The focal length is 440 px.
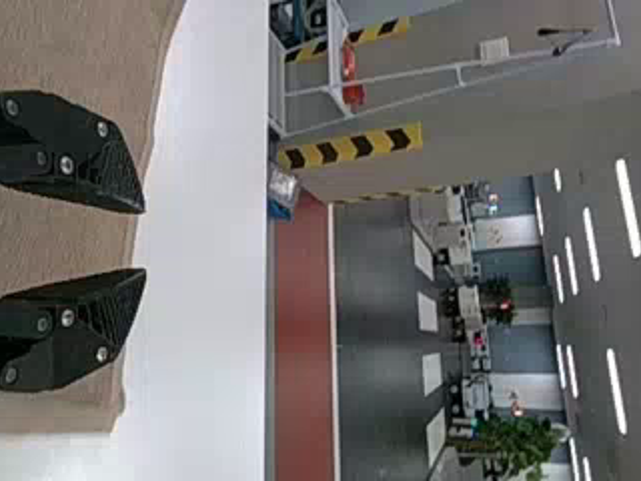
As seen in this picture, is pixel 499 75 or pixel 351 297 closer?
pixel 499 75

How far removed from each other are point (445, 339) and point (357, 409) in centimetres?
605.8

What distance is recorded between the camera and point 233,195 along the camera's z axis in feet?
1.495

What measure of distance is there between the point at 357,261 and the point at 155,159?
362.7 cm

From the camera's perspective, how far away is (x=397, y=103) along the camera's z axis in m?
2.103

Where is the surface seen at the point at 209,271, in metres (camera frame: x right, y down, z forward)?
(-0.105, 0.029, 0.404)

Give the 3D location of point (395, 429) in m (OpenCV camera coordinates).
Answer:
(0.767, 1.959, 4.548)

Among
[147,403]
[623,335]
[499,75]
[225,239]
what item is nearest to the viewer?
[147,403]

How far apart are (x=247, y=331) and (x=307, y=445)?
8.016 ft

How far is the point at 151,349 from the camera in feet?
1.076

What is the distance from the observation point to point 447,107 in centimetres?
210.7

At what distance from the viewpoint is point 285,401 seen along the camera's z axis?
7.951ft

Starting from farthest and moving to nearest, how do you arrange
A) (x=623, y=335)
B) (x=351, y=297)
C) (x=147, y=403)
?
(x=623, y=335) → (x=351, y=297) → (x=147, y=403)

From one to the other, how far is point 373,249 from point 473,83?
2.701m

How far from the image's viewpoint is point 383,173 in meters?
2.554

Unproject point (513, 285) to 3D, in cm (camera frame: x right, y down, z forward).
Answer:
(582.8, 136.8, 1354.5)

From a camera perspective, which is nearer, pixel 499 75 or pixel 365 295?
pixel 499 75

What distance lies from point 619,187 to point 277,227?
5476 mm

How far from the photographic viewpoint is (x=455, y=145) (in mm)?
2231

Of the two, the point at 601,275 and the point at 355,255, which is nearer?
the point at 355,255

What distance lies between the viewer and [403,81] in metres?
2.233

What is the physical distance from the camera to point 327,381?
3.013 m

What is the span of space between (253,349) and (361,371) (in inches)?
135.80
